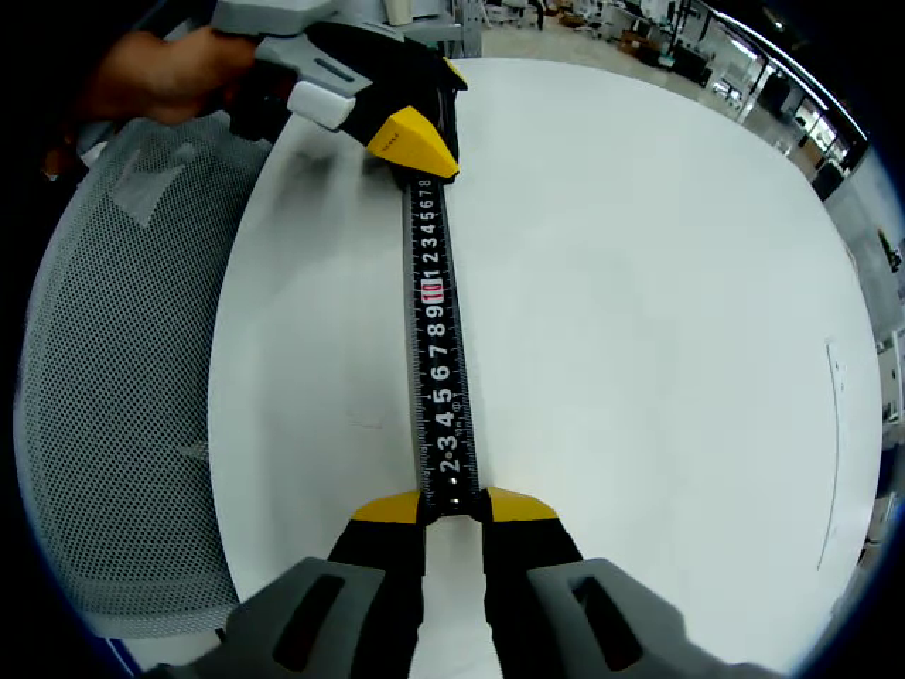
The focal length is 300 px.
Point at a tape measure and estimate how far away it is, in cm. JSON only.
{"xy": [441, 409], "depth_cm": 12.1}
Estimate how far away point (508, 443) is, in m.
0.133
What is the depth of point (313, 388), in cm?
14.4
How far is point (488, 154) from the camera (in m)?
0.186
